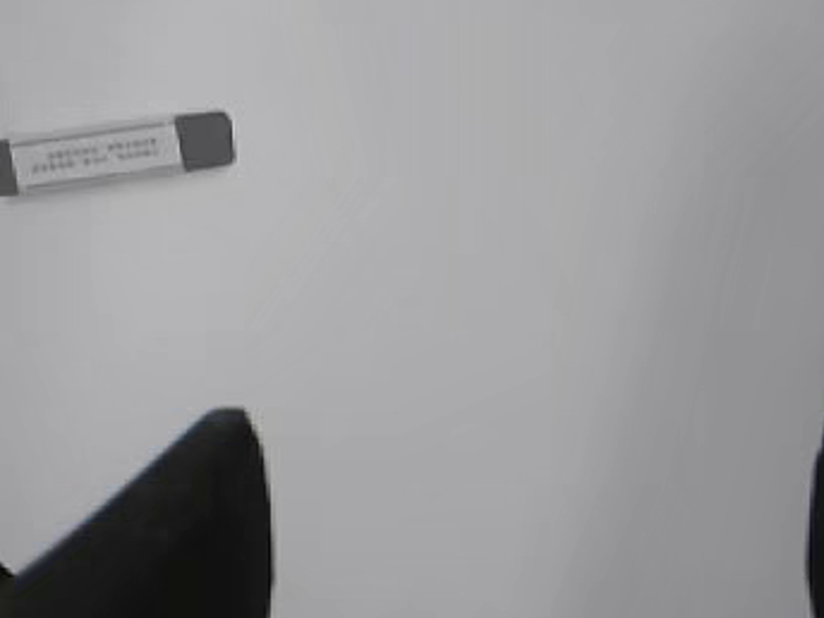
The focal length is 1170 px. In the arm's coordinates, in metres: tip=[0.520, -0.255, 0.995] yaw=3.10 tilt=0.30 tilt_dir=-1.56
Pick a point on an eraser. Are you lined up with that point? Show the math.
Eraser: at (192, 142)
Going straight down, the gripper lands at: (540, 242)
Offset right in the image: about -0.093 m
Offset up in the image: about 0.027 m
Image right, in the arm's axes = (cos(yaw), sin(yaw)) = (cos(3.10), sin(3.10)) = (-0.999, 0.042)
Image up, in the arm's axes = (-sin(yaw), cos(yaw)) = (-0.042, -0.999)
Move = offset right * image right + offset up * image up = -0.093 * (-0.999, 0.042) + 0.027 * (-0.042, -0.999) = (0.092, -0.031) m
Target = tip + move = (0.520, -0.255) + (0.092, -0.031) = (0.612, -0.286) m
Length of the move = sqrt(0.092^2 + (-0.031)^2) = 0.097 m
Lined up (within 0.02 m)? 0.097 >= 0.02, so no
